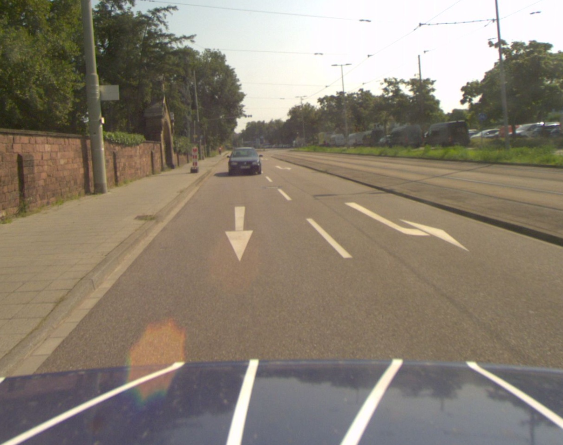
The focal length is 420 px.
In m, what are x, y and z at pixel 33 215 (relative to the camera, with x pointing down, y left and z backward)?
(-0.16, 5.87, -9.72)

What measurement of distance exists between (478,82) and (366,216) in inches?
1282

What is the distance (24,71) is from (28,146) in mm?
10778

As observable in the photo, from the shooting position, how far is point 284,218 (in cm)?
964

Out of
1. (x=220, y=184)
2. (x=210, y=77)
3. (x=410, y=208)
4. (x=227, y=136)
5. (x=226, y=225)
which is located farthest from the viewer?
(x=227, y=136)

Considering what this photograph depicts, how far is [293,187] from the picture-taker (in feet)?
52.5

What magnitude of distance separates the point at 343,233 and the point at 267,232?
1.41m

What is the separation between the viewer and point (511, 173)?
15.9 m

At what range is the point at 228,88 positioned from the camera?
62.6 meters

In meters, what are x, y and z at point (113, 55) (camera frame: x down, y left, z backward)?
(-10.50, 10.73, -24.97)

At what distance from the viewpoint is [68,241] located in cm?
735

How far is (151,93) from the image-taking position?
93.9ft

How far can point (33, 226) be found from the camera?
29.1 ft

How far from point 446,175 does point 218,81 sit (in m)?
53.3

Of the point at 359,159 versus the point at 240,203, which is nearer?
the point at 240,203

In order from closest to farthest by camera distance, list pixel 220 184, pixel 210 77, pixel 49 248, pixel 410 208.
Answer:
pixel 49 248
pixel 410 208
pixel 220 184
pixel 210 77

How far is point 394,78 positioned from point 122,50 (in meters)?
38.8

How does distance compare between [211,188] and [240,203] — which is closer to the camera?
[240,203]

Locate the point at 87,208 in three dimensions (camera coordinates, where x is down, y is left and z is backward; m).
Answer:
(-0.38, 5.25, -11.19)

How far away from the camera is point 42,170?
1038 cm

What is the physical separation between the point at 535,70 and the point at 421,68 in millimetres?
20848

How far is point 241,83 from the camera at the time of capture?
67506 millimetres
